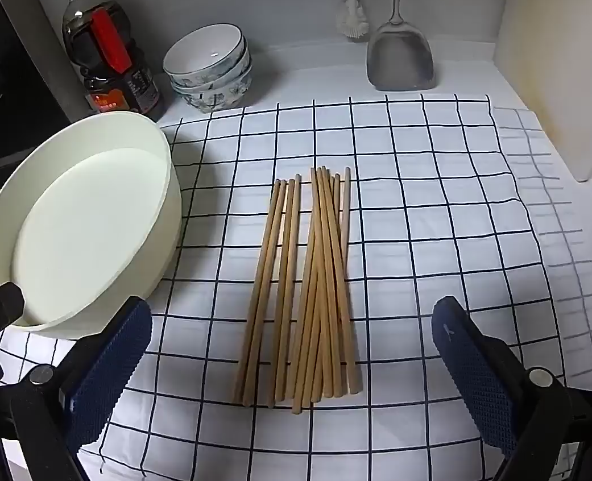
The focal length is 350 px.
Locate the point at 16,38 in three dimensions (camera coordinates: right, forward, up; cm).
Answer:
(-40.8, 32.1, 28.1)

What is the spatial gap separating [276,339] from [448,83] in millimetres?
432

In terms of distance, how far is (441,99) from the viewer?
39.9 centimetres

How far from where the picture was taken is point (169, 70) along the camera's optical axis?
39.8 centimetres

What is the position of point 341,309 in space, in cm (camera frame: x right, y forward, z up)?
(4.0, 30.2, -6.0)

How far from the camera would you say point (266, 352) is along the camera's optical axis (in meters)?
0.30

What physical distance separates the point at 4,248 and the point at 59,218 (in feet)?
0.32

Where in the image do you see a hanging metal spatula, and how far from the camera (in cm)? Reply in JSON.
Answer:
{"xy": [397, 50], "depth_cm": 39.2}

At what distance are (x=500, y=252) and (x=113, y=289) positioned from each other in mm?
359

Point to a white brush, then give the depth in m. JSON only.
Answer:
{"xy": [352, 16], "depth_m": 0.418}

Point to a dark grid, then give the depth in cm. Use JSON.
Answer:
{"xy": [433, 222], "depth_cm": 34.0}

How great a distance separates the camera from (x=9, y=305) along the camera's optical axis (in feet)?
0.41

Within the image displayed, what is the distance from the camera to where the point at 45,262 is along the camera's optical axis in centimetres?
34.4

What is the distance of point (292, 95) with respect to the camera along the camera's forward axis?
474 millimetres

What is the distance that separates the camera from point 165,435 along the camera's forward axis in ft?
0.85

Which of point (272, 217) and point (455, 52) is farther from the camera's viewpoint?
point (455, 52)

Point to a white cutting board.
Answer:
(591, 23)

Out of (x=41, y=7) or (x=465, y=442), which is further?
(x=41, y=7)

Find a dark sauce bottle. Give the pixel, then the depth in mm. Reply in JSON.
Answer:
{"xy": [108, 50], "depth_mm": 360}

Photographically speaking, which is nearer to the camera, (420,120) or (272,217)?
(272,217)

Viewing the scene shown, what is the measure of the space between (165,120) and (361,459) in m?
0.50

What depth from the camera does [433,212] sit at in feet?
1.13
